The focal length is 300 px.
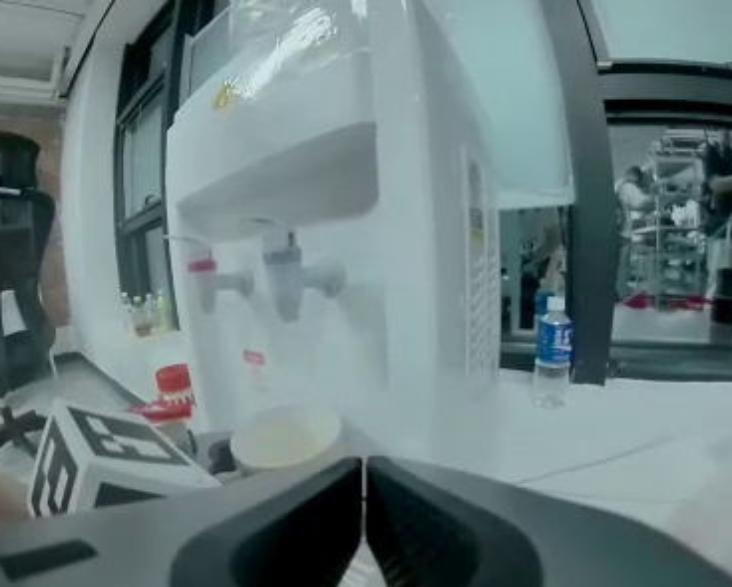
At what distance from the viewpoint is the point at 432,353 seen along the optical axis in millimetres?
163

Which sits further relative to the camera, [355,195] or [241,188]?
[241,188]

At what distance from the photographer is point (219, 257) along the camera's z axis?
0.952ft

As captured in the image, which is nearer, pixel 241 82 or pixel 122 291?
pixel 241 82

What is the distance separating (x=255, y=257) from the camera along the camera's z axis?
0.265 meters

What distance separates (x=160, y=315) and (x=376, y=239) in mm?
1631

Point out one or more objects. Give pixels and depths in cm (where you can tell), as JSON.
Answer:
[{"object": "dispenser", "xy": [311, 199], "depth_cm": 22.0}, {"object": "cup", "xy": [281, 442]}]

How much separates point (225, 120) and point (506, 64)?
75.9 centimetres

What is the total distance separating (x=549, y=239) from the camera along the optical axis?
745 millimetres

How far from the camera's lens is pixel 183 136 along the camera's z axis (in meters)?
0.253

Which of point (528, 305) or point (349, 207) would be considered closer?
point (349, 207)

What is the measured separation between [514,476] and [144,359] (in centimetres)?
129.7

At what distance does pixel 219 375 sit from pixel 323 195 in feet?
0.779

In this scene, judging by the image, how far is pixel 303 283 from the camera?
0.191 meters

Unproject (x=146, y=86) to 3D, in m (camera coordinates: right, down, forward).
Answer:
(-1.312, -1.273, 1.383)

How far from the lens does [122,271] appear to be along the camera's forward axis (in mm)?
1799

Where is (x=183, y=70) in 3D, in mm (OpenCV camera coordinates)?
(-952, -1198, 1256)

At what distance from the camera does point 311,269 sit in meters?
0.214
